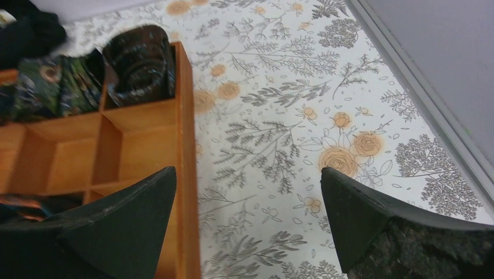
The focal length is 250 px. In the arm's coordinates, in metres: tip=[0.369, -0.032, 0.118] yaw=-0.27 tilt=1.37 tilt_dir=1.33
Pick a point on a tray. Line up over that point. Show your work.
Tray: pixel (84, 154)
Going straight down, the gripper lands at: (261, 213)
Error right in the picture ~ -0.208 m
Error up in the picture ~ 0.070 m
Picture right, in the arm's axes = (cos(yaw), sin(yaw)) = (cos(-0.27), sin(-0.27)) = (0.964, -0.267)
Picture up, in the arm's axes = (-sin(yaw), cos(yaw)) = (0.267, 0.964)
Move = error right * picture right + error up * picture up = -0.208 * (0.964, -0.267) + 0.070 * (0.267, 0.964) = (-0.182, 0.123) m
Goal = tip + move = (0.369, -0.032) + (-0.182, 0.123) = (0.187, 0.091) m
Distance to move = sqrt((-0.182)**2 + 0.123**2) = 0.220 m
Lined up already (within 0.02 m)? 0.220 >= 0.02, so no
